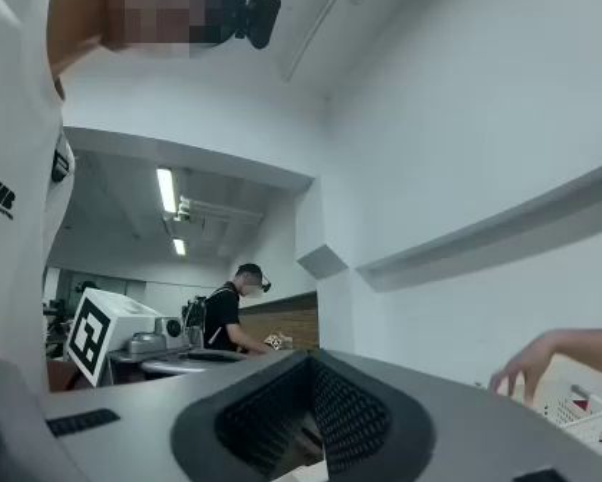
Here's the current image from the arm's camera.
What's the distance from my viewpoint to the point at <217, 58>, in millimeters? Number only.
1429

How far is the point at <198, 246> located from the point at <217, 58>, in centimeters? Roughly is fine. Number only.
395

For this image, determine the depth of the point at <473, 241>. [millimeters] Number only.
766

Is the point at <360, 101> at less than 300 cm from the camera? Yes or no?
Yes

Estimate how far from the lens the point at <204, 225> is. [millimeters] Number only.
3845

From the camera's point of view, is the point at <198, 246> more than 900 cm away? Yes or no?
No

